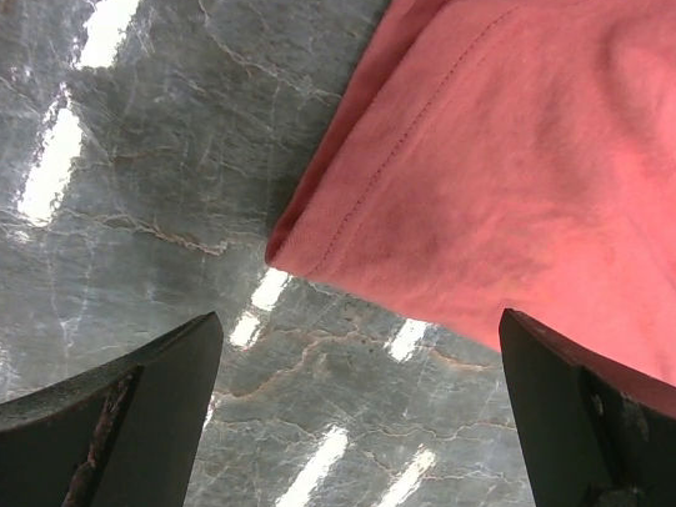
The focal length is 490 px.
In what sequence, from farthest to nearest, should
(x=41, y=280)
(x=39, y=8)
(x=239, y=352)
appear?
(x=239, y=352), (x=41, y=280), (x=39, y=8)

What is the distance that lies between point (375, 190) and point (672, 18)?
0.110 m

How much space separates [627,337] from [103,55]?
0.232 m

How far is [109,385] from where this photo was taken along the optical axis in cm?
9.2

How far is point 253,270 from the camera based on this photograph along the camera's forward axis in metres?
0.161

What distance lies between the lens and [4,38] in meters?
0.119

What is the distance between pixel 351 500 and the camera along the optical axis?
225 millimetres

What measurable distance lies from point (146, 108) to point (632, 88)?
0.148m

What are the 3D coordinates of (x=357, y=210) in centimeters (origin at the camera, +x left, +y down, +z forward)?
(-0.6, -1.3, 15.0)

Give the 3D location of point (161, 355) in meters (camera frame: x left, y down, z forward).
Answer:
(0.039, 0.023, 0.110)

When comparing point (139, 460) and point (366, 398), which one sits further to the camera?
point (366, 398)

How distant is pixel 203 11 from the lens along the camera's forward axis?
4.95 inches

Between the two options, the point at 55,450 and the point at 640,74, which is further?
the point at 640,74

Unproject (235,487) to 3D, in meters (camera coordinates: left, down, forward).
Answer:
(0.043, 0.098, 0.203)

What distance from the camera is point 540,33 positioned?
14.5 centimetres

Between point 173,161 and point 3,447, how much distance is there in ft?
0.303

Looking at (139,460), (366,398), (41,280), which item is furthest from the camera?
(366,398)

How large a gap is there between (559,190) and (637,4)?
0.062 meters

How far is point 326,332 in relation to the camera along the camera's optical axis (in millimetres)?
179

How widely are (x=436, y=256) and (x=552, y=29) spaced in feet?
0.262

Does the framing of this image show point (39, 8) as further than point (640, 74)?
No

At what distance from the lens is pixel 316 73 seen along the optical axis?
138 mm

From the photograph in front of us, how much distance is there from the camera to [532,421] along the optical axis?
4.64 inches
